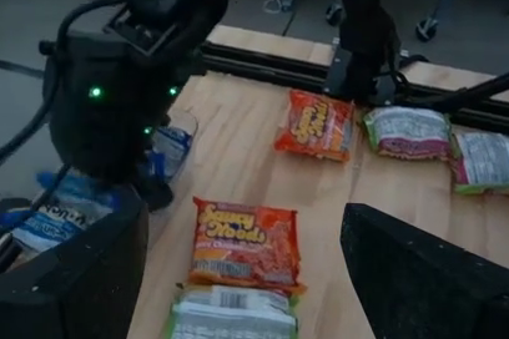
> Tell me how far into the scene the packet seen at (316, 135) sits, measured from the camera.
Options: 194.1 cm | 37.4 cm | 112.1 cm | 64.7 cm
64.7 cm
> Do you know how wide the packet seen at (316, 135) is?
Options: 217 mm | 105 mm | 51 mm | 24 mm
105 mm
